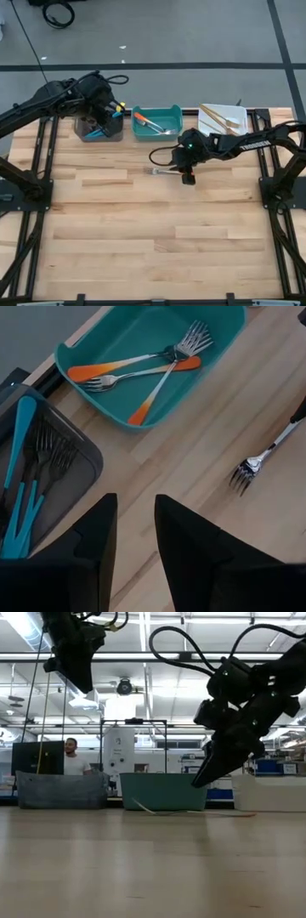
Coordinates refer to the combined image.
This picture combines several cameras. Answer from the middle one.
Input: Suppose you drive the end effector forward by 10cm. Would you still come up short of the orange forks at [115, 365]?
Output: yes
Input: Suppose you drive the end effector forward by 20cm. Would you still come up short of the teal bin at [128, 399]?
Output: yes
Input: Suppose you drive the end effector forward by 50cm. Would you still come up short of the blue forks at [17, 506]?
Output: no
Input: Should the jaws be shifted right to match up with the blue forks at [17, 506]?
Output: no
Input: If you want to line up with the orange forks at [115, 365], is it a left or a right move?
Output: Left, no doubt.
